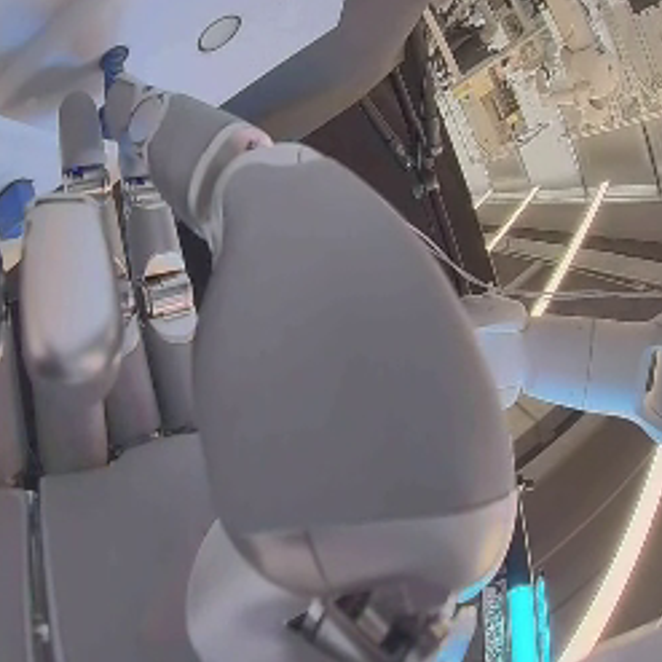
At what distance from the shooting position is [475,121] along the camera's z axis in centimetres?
333.8

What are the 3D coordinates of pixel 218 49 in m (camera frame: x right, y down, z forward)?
(-0.050, -0.107, 0.143)

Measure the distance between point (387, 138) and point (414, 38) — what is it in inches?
6.33

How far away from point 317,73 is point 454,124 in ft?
12.660

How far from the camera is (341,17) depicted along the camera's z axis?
21.2cm

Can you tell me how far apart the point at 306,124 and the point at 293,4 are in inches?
15.20

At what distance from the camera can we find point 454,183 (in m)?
1.398

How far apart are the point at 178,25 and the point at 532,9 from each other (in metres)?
3.769

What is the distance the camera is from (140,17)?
87 millimetres

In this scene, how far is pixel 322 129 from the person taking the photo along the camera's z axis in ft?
2.036

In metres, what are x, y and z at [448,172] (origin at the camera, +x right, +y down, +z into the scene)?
(0.490, -0.473, 1.379)

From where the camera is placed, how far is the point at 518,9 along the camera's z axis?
8.467ft

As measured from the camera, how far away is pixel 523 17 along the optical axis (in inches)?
101.96

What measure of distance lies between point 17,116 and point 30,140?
0.064 ft

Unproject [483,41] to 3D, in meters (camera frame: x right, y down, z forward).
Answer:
(1.700, -2.164, 3.081)

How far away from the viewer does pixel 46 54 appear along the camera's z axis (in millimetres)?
71

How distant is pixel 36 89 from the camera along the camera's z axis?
80mm
